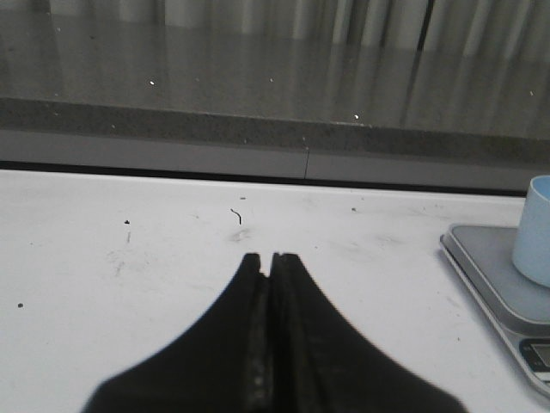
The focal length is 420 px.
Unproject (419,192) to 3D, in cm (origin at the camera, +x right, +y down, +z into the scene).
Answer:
(21.0, 0.7, 61.6)

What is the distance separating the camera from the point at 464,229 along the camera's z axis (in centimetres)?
46.2

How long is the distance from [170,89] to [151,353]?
393mm

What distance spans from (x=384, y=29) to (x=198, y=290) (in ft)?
3.235

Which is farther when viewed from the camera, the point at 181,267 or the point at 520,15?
the point at 520,15

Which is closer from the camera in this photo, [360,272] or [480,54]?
[360,272]

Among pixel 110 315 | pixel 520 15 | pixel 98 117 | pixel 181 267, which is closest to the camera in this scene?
pixel 110 315

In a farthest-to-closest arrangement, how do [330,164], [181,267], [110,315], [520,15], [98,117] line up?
[520,15] → [330,164] → [98,117] → [181,267] → [110,315]

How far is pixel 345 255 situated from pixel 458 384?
6.62 inches

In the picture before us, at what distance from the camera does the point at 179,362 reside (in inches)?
2.59

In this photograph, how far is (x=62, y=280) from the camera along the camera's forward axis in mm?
383

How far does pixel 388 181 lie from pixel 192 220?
0.296 metres

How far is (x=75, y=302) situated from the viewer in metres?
0.362

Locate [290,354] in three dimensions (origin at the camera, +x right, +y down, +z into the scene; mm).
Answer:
(3, 31, 79)

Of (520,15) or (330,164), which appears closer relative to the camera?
(330,164)

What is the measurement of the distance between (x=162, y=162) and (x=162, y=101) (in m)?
0.080

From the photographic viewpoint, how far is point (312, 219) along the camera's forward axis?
52.1cm

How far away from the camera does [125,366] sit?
1.019ft

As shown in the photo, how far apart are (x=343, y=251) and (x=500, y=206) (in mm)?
282

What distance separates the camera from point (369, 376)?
0.064m

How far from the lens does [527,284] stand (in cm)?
38.8

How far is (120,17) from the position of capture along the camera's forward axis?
3.421 ft

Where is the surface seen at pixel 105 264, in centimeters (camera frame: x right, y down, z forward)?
(-16.4, 7.4, 40.8)
